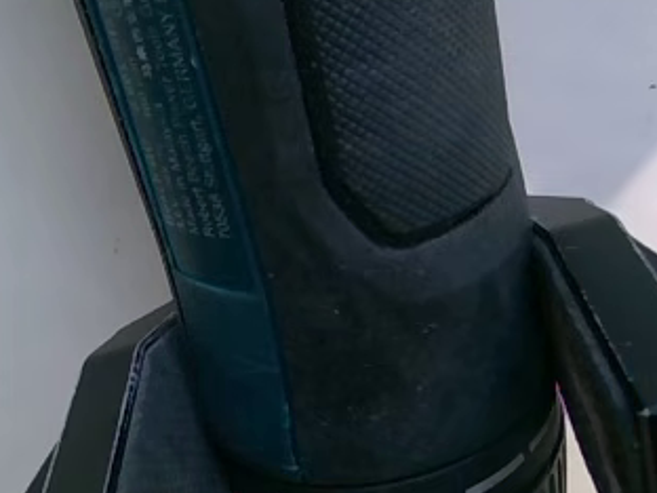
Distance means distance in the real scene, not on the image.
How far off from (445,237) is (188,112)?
0.024 meters

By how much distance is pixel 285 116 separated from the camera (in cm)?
6.5

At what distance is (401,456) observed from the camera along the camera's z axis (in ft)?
0.255

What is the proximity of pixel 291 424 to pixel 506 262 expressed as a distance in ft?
0.082

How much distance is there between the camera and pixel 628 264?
2.87 inches

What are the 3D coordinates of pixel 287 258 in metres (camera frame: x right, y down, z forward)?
(-0.004, 0.001, 0.070)

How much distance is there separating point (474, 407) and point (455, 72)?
0.099 feet

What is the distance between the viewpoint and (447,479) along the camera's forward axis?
0.077m

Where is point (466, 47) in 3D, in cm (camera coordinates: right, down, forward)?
(1.2, -1.7, 7.0)

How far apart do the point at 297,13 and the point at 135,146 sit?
0.020 m

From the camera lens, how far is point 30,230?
0.104 m

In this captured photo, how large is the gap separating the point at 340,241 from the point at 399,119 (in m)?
0.011

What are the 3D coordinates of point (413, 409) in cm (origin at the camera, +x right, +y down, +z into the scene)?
(0.8, 1.5, 7.6)

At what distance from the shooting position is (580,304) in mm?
68

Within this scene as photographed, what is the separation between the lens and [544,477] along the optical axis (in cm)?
8.2

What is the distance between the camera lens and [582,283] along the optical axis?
6.9cm

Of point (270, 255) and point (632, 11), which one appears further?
point (632, 11)

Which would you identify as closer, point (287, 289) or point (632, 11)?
point (287, 289)

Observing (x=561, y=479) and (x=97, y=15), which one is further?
(x=561, y=479)

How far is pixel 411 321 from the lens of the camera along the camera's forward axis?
74 millimetres
